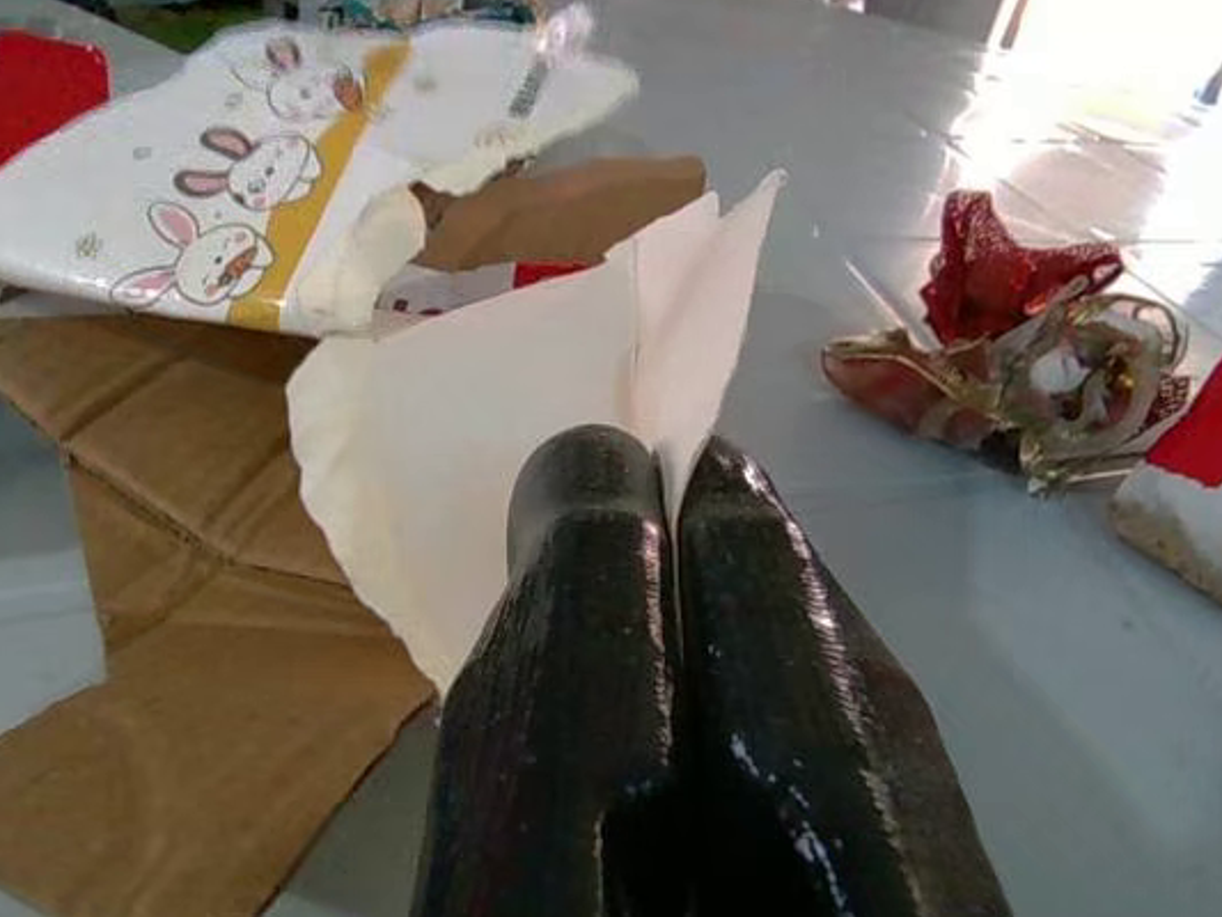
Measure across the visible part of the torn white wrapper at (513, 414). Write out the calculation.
Physical span ≈ 7.2 cm
Opposite edges: (336, 552), (766, 220)
Span in the image = √((766 − 336)² + (552 − 220)²) = 543 px
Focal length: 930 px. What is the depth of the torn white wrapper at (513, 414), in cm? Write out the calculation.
Distance = focal length × physical span / span in the image = 930 × 7.2 / 543 = 12.3 cm
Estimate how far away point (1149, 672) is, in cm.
16.4
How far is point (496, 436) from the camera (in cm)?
12.6
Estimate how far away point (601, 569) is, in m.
0.07
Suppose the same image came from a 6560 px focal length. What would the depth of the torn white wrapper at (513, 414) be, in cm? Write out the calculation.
Distance = focal length × physical span / span in the image = 6560 × 7.2 / 543 = 87.0 cm
